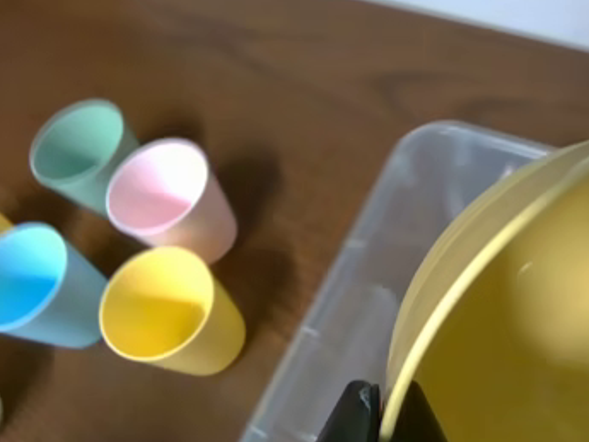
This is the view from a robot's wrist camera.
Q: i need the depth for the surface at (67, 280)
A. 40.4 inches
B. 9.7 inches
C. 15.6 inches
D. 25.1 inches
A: C
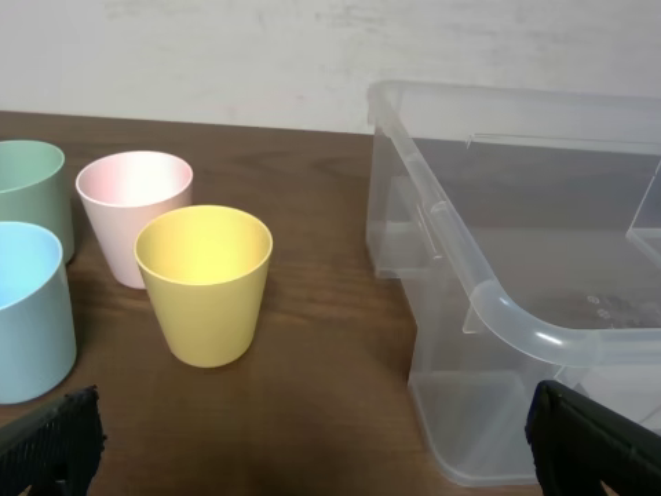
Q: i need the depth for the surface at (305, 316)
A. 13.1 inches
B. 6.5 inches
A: A
